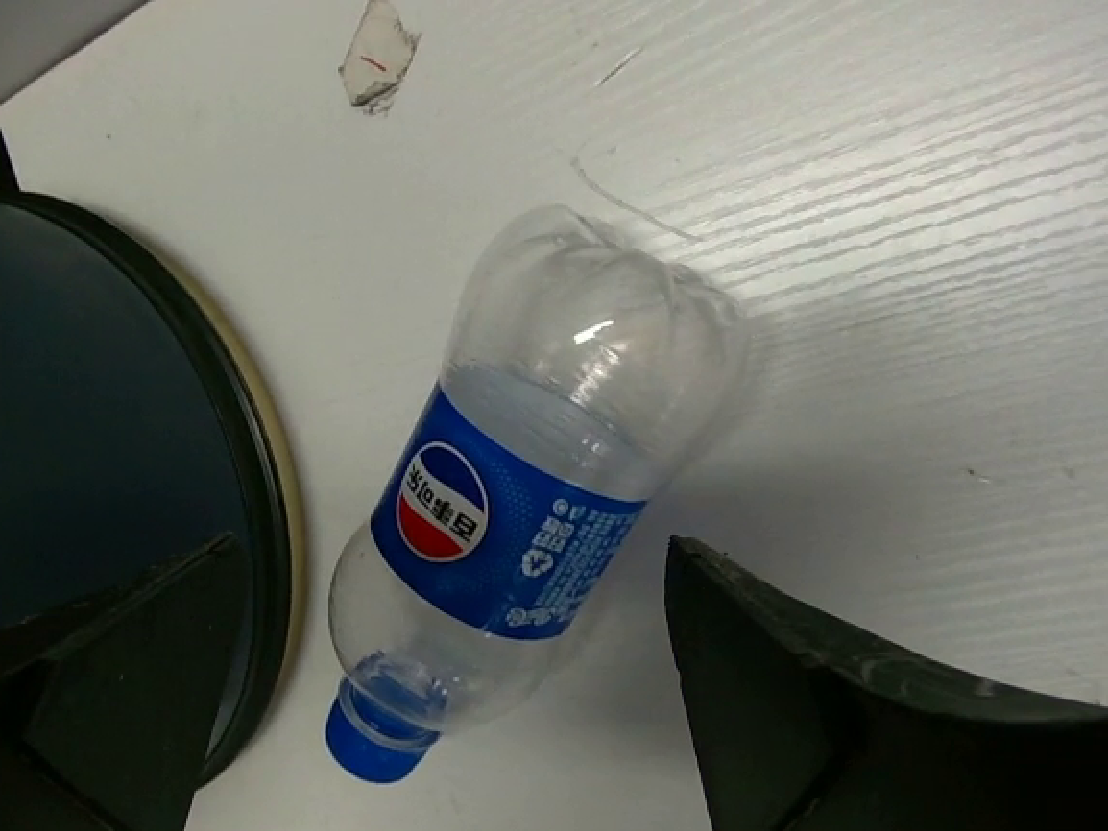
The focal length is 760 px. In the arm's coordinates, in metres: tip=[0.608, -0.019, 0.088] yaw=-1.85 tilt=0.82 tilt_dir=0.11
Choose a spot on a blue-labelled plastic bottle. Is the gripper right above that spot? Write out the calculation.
Blue-labelled plastic bottle: pixel (523, 490)
Going straight down, the gripper lands at: (469, 542)
Error right in the image ≈ 0.012 m
Error up in the image ≈ 0.013 m
Image right, in the arm's axes = (cos(yaw), sin(yaw)) = (cos(-1.85), sin(-1.85)) = (-0.276, -0.961)
Image up, in the arm's axes = (-sin(yaw), cos(yaw)) = (0.961, -0.276)
Move = error right · image right + error up · image up = 0.012 · (-0.276, -0.961) + 0.013 · (0.961, -0.276) = (0.009, -0.015) m
Goal = tip + move = (0.608, -0.019) + (0.009, -0.015) = (0.617, -0.034) m
Length of the move = √(0.009² + (-0.015)²) = 0.017 m
Lined up (within 0.02 m)? 0.017 < 0.02, so yes
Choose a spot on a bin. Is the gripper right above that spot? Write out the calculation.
Bin: pixel (33, 384)
Going straight down, the gripper lands at: (469, 542)
Error right in the image ≈ -0.106 m
Error up in the image ≈ 0.032 m
Image right, in the arm's axes = (cos(yaw), sin(yaw)) = (cos(-1.85), sin(-1.85)) = (-0.276, -0.961)
Image up, in the arm's axes = (-sin(yaw), cos(yaw)) = (0.961, -0.276)
Move = error right · image right + error up · image up = -0.106 · (-0.276, -0.961) + 0.032 · (0.961, -0.276) = (0.060, 0.093) m
Goal = tip + move = (0.608, -0.019) + (0.060, 0.093) = (0.668, 0.074) m
Length of the move = √(0.060² + 0.093²) = 0.111 m
Lined up (within 0.02 m)? 0.111 ≥ 0.02, so no
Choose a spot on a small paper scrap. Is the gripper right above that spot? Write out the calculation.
Small paper scrap: pixel (379, 48)
Going straight down, the gripper lands at: (469, 542)
Error right in the image ≈ -0.049 m
Error up in the image ≈ 0.123 m
Image right, in the arm's axes = (cos(yaw), sin(yaw)) = (cos(-1.85), sin(-1.85)) = (-0.276, -0.961)
Image up, in the arm's axes = (-sin(yaw), cos(yaw)) = (0.961, -0.276)
Move = error right · image right + error up · image up = -0.049 · (-0.276, -0.961) + 0.123 · (0.961, -0.276) = (0.132, 0.013) m
Goal = tip + move = (0.608, -0.019) + (0.132, 0.013) = (0.740, -0.006) m
Length of the move = √(0.132² + 0.013²) = 0.133 m
Lined up (within 0.02 m)? 0.133 ≥ 0.02, so no
